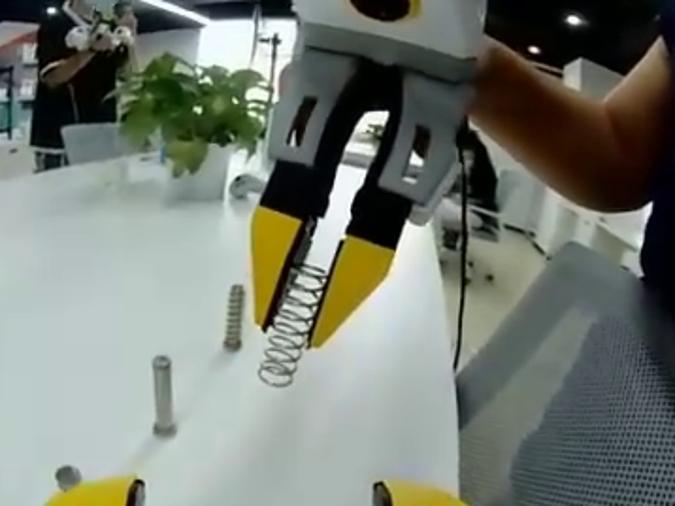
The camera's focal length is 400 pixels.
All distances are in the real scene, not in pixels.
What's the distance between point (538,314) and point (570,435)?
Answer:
12.2 centimetres
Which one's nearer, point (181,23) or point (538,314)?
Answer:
point (538,314)
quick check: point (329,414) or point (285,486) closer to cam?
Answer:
point (285,486)
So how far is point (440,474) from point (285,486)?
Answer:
10.7 centimetres
